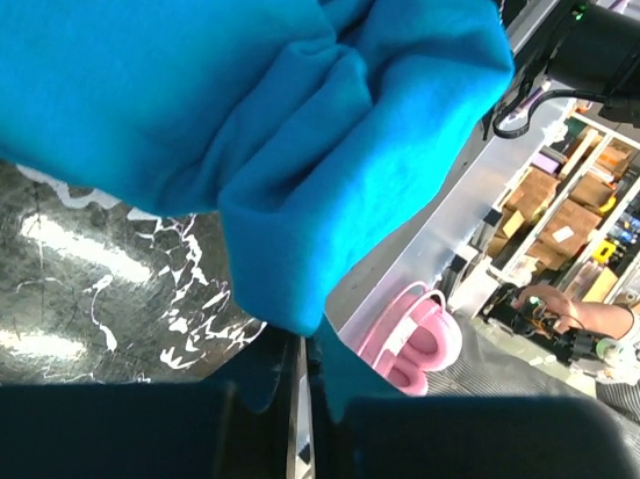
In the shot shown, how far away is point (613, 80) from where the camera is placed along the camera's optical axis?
36.9 cm

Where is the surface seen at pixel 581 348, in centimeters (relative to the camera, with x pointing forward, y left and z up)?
(83.6, -48.2, -20.2)

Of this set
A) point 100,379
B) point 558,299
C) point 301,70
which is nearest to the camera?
point 301,70

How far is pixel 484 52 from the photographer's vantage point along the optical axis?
0.146 m

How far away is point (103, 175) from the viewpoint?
9.2 cm

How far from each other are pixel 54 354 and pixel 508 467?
15.4cm

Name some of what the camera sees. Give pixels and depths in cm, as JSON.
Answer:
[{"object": "teal cloth", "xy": [318, 237], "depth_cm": 9.6}]

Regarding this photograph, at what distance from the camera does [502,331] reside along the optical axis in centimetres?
105.2

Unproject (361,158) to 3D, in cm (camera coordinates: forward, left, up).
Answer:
(10.9, -1.0, 1.9)

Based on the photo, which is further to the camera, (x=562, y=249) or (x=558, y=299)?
(x=562, y=249)

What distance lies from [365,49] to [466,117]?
39 millimetres

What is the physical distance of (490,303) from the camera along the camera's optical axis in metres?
1.056

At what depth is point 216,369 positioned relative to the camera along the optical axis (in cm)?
8.6

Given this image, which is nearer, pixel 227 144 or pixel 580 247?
pixel 227 144

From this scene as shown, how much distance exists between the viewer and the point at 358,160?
0.109 m

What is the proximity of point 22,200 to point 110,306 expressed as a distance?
0.058 m

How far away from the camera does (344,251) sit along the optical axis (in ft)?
0.354

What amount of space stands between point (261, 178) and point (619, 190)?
4217 millimetres
